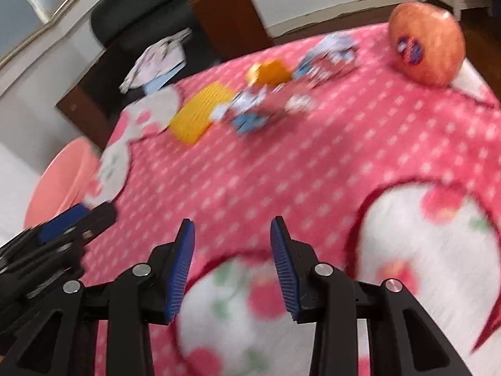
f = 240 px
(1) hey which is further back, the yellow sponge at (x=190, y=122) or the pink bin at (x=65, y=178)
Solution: Between the pink bin at (x=65, y=178) and the yellow sponge at (x=190, y=122), the one that lies farther from the camera is the pink bin.
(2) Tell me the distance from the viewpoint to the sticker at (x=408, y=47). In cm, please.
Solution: The distance from the camera to the sticker at (x=408, y=47) comes out to 14.4 cm.
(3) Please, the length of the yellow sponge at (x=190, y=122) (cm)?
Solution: The longest measurement of the yellow sponge at (x=190, y=122) is around 8.2 cm.
